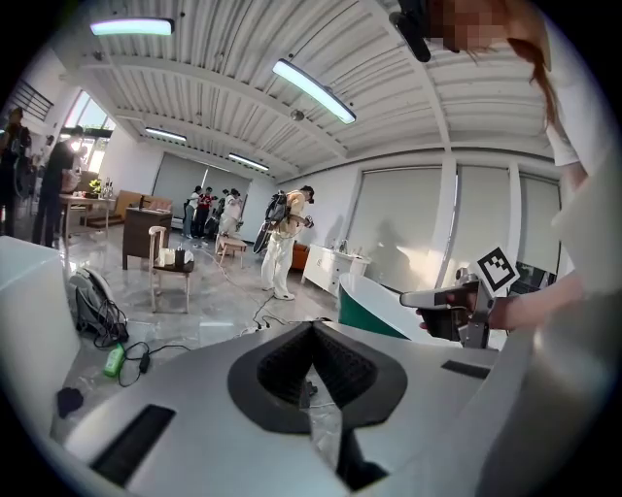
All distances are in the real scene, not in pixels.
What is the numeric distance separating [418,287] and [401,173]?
6.576 feet

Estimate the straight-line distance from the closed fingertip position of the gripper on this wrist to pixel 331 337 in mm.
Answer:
24

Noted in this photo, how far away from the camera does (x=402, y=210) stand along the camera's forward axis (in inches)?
86.54

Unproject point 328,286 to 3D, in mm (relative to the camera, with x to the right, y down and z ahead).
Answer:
(281, 606, 2328)

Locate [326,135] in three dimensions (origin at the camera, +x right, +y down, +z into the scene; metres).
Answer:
(0.297, -2.212, 2.401)

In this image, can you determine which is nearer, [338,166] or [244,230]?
[338,166]

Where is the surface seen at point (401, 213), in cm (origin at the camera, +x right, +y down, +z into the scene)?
(154.1, -62.2, 221.1)

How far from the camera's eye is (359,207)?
2895 mm

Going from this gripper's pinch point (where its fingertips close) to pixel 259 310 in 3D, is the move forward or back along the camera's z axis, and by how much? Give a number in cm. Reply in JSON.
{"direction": "forward", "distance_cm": 141.4}

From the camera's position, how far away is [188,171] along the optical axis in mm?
3472

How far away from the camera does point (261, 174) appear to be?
4.637 meters

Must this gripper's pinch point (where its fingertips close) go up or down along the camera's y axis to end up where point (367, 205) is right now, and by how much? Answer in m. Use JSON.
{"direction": "up", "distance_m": 0.939}

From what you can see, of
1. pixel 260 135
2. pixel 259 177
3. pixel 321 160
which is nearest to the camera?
pixel 260 135

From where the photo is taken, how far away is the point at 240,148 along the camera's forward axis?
3219mm

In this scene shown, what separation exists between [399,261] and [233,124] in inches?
173.39

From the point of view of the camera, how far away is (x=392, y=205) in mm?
2356

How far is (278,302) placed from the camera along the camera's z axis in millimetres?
1838

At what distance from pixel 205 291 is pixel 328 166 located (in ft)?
11.890

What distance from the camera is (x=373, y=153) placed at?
2361mm

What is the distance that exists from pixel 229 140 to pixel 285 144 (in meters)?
1.489

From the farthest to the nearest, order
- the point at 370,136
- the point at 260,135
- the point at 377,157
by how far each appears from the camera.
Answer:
the point at 260,135 → the point at 377,157 → the point at 370,136

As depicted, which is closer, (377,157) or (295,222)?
(295,222)

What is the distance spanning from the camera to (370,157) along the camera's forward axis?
2594 mm

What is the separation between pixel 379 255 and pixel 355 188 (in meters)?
1.489

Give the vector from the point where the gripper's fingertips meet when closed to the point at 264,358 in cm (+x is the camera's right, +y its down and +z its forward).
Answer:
(-3.2, 0.4, -4.5)

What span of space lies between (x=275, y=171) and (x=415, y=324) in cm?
519.6

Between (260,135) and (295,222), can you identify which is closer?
(295,222)
